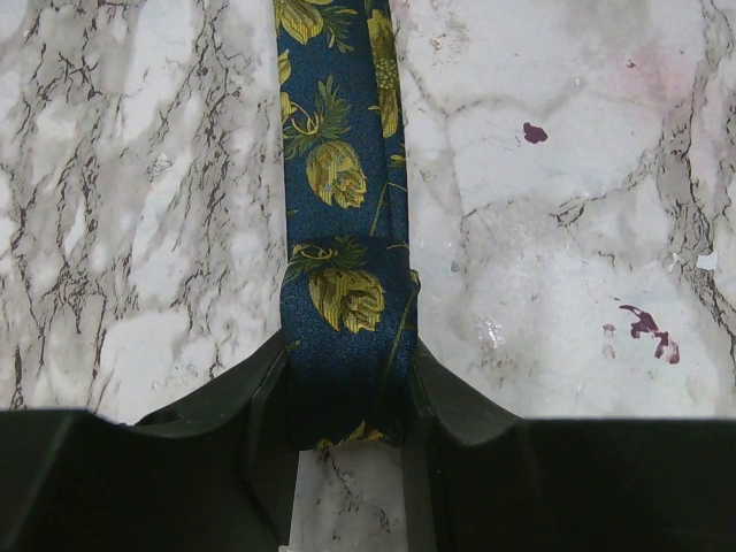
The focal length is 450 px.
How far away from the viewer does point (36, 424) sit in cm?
3.5

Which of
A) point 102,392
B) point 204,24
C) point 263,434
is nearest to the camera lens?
point 263,434

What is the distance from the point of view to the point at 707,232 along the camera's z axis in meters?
0.161

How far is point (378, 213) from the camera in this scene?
5.97 inches

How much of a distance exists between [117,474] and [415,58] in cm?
17.5

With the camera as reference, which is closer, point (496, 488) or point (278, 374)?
point (496, 488)

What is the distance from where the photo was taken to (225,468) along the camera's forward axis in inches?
2.57

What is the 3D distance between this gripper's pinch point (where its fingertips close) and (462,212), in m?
0.061

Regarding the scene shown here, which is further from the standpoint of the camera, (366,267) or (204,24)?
(204,24)

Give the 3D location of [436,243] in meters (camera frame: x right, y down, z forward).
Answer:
(0.023, -0.014, 0.161)

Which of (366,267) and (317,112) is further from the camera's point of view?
(317,112)

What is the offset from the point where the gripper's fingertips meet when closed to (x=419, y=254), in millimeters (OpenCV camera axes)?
(23, -28, 11)

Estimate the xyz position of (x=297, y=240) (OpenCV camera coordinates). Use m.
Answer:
(-0.025, -0.014, 0.151)

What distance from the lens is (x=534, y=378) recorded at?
0.496 feet

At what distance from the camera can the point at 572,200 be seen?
16.4 centimetres

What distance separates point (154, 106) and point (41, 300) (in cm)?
8.3

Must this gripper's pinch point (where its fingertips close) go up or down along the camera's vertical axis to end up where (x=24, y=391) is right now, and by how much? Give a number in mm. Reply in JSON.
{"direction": "down", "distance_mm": 19}

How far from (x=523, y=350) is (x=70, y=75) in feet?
0.663

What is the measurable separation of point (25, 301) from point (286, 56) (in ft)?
0.419

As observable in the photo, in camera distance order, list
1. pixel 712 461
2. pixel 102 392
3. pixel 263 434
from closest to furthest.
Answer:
pixel 712 461
pixel 263 434
pixel 102 392

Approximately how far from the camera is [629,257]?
0.159m

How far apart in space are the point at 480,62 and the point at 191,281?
0.138 metres

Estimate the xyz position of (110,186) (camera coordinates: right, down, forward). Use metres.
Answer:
(-0.097, -0.035, 0.167)

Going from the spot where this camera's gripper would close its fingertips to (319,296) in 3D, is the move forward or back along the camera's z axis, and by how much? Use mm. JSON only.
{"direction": "back", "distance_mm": 35}

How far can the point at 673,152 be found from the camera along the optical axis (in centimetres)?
16.7

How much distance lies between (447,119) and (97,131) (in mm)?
135

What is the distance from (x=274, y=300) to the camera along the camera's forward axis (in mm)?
157
